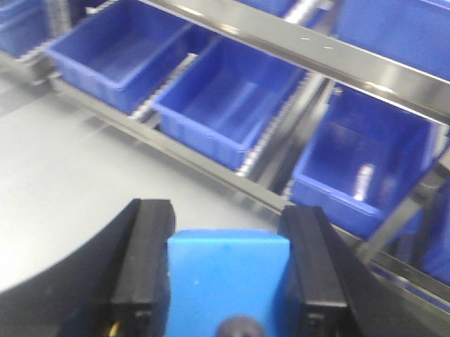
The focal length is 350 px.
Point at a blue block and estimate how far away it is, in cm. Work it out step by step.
Position in the image: (228, 281)
Endpoints: (170, 282), (278, 285)
Apparent span = √((278 - 170)² + (285 - 282)²) = 108 px
Actual span ≈ 3.1 cm
Distance = focal length · actual span / apparent span = 350 · 3.1 / 108 = 10.0 cm
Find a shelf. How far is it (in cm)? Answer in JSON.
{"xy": [316, 49], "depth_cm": 78.3}
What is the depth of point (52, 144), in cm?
134.6
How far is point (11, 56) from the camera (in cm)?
138.0
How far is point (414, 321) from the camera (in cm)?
7.0
